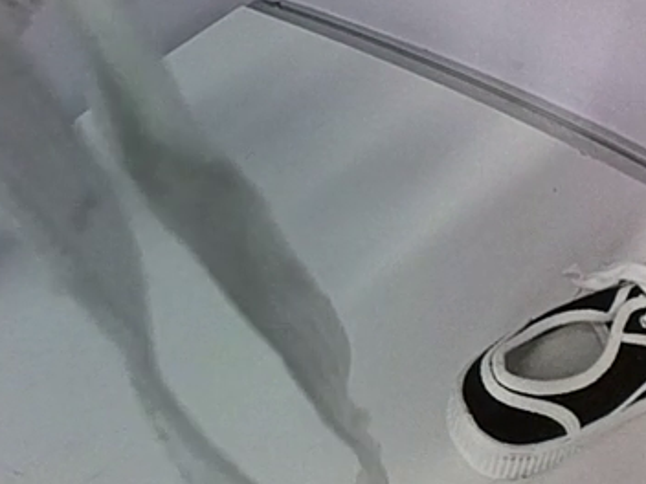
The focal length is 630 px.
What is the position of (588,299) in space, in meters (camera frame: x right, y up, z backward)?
(0.151, -0.033, -0.338)

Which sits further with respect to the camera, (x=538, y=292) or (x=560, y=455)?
(x=538, y=292)

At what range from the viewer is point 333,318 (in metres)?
0.449

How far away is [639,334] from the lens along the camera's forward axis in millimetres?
309

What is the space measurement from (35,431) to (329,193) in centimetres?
29.9

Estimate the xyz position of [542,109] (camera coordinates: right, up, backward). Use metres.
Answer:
(0.201, 0.118, -0.543)

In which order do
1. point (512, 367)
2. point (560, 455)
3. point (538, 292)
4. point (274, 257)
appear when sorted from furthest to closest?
point (274, 257) → point (538, 292) → point (560, 455) → point (512, 367)

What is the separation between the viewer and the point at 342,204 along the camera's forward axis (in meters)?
0.508

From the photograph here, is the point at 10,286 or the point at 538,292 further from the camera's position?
the point at 10,286

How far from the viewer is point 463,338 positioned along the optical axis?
1.343 feet

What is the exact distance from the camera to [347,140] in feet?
1.820

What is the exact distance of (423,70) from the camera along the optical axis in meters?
0.608

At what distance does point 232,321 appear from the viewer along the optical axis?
1.516 ft

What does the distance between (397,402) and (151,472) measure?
16.7cm

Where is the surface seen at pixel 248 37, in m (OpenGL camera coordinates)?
(-0.083, 0.239, -0.709)

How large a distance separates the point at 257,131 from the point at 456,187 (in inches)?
7.95

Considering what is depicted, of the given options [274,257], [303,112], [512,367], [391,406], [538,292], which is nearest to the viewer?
[512,367]

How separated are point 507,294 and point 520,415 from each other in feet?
0.436

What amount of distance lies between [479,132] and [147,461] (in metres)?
0.372

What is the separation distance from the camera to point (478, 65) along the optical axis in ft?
1.957

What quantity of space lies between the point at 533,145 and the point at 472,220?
0.313ft

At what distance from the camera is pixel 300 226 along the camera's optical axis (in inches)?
19.72

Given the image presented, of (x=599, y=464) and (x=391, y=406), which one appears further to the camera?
(x=391, y=406)
